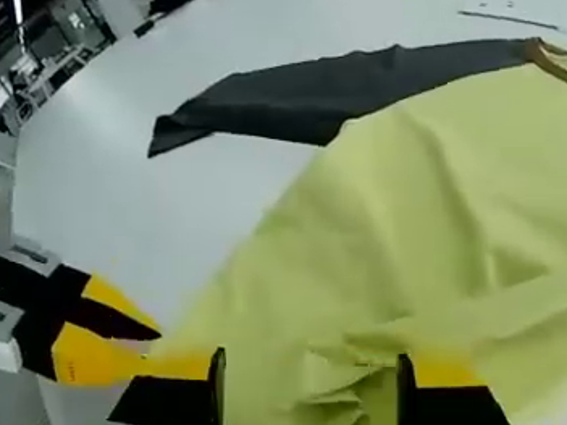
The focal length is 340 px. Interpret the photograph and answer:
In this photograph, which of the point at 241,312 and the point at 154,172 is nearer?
the point at 241,312

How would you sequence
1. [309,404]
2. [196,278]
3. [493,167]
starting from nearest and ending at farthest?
[309,404]
[493,167]
[196,278]

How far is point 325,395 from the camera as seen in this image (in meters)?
0.137

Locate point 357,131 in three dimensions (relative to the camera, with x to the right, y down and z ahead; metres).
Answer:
(0.053, -0.058, 0.237)

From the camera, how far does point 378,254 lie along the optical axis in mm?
174

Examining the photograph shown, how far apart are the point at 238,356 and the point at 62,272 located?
11.0 cm

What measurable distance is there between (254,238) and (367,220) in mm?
72

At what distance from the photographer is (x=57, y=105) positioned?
3.022ft

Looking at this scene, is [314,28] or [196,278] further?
[314,28]

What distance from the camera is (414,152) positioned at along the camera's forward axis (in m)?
0.206

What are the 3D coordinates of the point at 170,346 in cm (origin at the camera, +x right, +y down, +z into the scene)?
(-7.0, 8.3, 19.0)

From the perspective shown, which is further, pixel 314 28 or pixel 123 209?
pixel 314 28

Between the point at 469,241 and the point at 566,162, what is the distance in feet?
0.281

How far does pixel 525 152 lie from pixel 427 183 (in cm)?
6.8

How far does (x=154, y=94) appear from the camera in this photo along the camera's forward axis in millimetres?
489

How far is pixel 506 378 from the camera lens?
0.361ft

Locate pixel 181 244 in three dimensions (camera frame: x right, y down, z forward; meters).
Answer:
(-0.075, 0.024, 0.244)

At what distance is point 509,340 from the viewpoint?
117 millimetres

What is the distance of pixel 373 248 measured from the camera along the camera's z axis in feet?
0.583

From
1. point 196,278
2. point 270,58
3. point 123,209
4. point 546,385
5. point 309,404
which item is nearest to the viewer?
point 546,385

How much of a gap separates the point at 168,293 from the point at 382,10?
16.17 inches

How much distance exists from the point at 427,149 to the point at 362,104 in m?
0.076

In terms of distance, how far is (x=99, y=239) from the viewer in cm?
29.6
